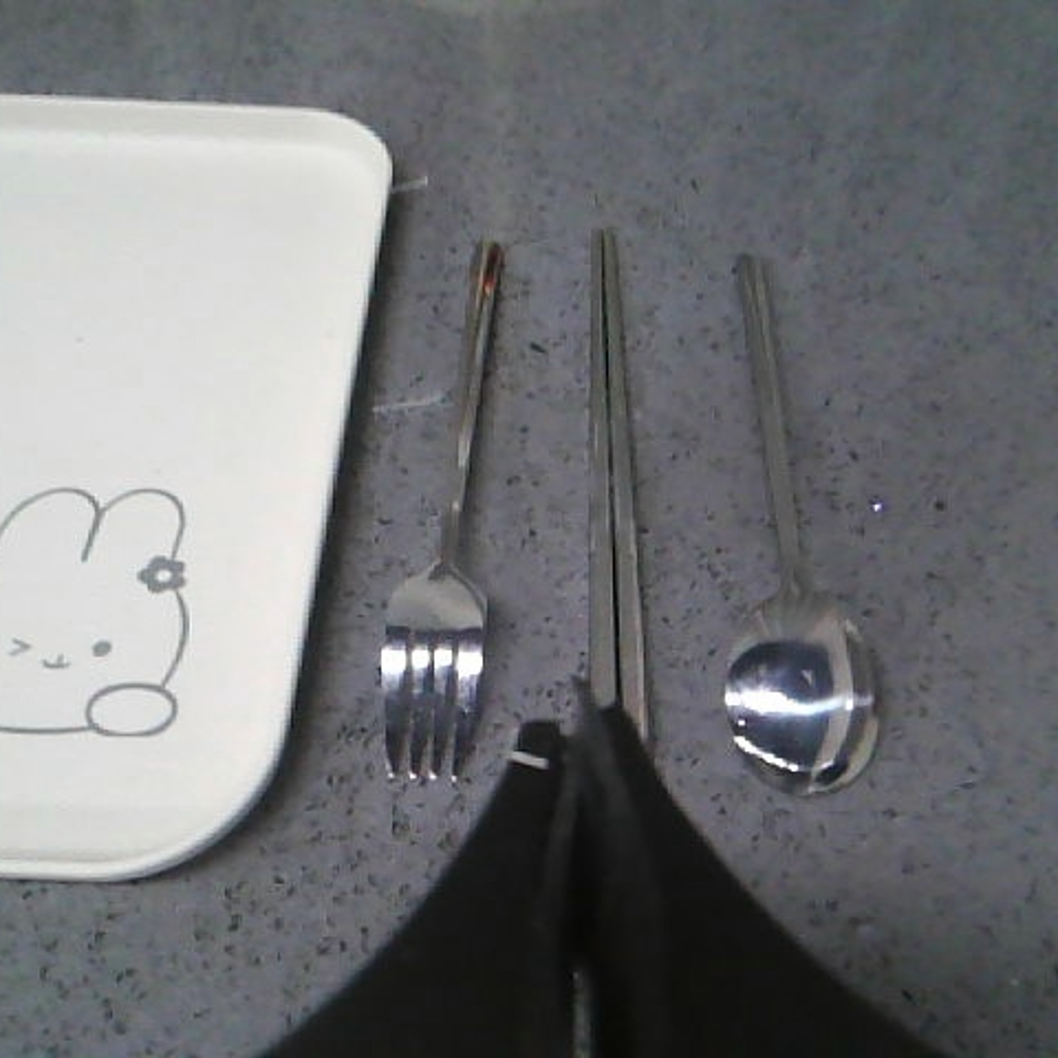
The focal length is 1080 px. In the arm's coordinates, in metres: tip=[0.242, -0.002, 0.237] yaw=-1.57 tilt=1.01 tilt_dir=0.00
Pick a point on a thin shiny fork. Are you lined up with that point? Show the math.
Thin shiny fork: at (437, 611)
Where the gripper would land, going straight down: (590, 1053)
Error right in the image ≈ -0.035 m
Error up in the image ≈ 0.099 m
Image right, in the arm's axes = (cos(yaw), sin(yaw)) = (cos(-1.57), sin(-1.57)) = (0.001, -1.000)
Image up, in the arm's axes = (-sin(yaw), cos(yaw)) = (1.000, 0.001)
Move = error right × image right + error up × image up = -0.035 × (0.001, -1.000) + 0.099 × (1.000, 0.001) = (0.099, 0.035) m
Goal = tip + move = (0.242, -0.002) + (0.099, 0.035) = (0.341, 0.033) m
Distance to move = √(0.099² + 0.035²) = 0.105 m
Lined up (within 0.02 m)? 0.105 ≥ 0.02, so no
